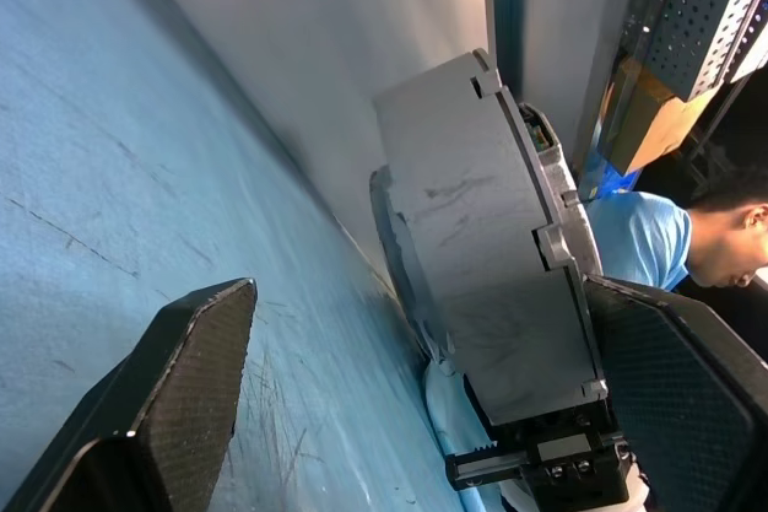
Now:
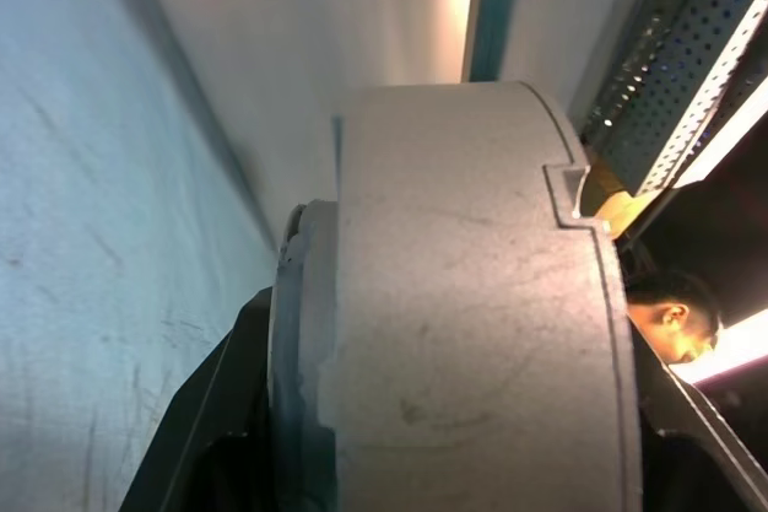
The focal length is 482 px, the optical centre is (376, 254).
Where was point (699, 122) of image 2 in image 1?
[747, 7]
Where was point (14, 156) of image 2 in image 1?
[112, 188]
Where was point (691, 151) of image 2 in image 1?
[743, 39]
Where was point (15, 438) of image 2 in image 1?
hidden
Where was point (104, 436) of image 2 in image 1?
hidden
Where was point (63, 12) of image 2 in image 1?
[113, 52]
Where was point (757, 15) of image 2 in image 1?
out of view
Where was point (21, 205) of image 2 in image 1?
[127, 227]
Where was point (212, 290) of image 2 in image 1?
[287, 270]
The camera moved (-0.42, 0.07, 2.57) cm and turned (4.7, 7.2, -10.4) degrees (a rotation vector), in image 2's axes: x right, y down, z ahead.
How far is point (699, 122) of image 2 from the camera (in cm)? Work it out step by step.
In image 1: (747, 7)
Lens distortion: too large to triangulate
Depth: about 55.7 cm
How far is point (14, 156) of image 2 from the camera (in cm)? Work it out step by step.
In image 1: (112, 188)
Lens distortion: too large to triangulate
Depth: about 18.6 cm
